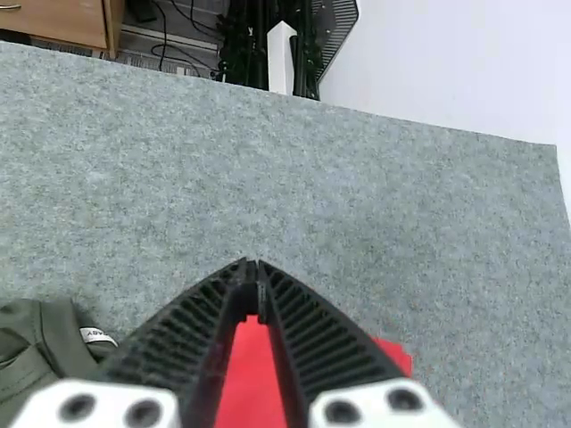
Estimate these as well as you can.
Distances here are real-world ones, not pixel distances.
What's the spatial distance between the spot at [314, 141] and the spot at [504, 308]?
223mm
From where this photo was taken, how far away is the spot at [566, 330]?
364mm
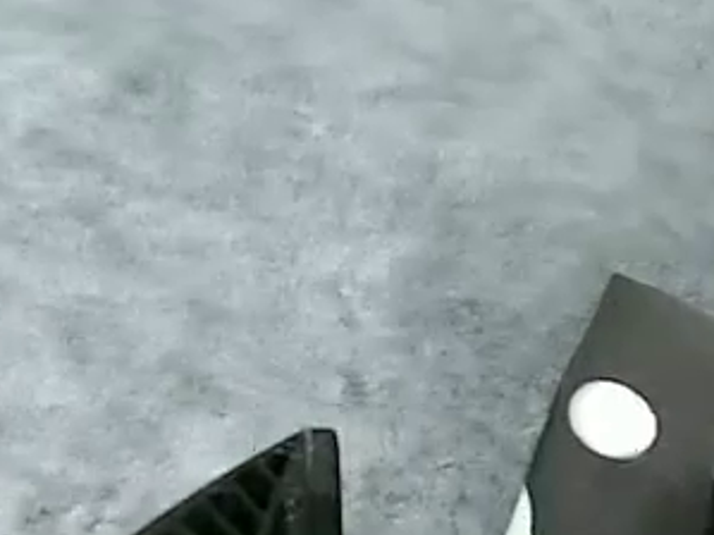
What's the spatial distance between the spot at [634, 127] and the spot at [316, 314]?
54mm
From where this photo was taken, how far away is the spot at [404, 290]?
158mm
